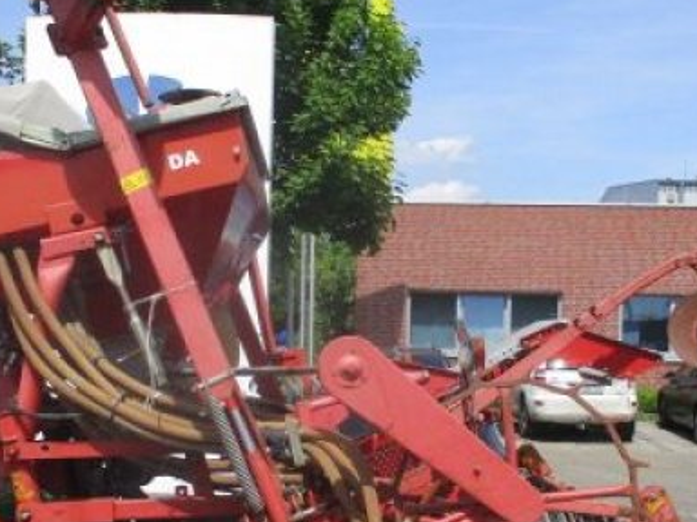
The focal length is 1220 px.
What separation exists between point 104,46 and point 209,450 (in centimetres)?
128

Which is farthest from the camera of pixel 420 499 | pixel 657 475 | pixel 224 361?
pixel 657 475

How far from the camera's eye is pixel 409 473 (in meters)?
4.39

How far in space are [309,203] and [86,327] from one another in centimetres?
998

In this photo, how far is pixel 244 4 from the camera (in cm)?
1356

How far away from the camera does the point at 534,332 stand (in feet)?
15.6

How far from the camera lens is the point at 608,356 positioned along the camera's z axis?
15.3 ft

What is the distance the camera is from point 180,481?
4.09m

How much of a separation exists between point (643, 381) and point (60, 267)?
22.2 meters

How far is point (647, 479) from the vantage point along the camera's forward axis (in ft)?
49.7

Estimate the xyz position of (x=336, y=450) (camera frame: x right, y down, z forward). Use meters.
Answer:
(-0.04, 0.60, 3.79)

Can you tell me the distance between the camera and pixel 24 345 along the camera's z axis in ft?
12.0

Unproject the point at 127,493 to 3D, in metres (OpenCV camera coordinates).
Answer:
(-0.80, 0.85, 4.34)

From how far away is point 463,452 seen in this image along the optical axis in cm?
347

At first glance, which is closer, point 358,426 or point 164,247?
point 164,247

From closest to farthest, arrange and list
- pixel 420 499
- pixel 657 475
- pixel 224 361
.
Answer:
1. pixel 224 361
2. pixel 420 499
3. pixel 657 475

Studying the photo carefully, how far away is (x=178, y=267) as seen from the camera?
347 centimetres

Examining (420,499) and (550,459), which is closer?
(420,499)

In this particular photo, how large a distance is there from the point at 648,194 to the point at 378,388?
41.8 metres

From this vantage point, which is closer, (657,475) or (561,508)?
(561,508)

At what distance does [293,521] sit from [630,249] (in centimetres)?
2360

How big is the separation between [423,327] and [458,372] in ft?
71.6

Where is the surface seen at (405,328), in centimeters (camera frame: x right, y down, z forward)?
(123, 148, 2626)
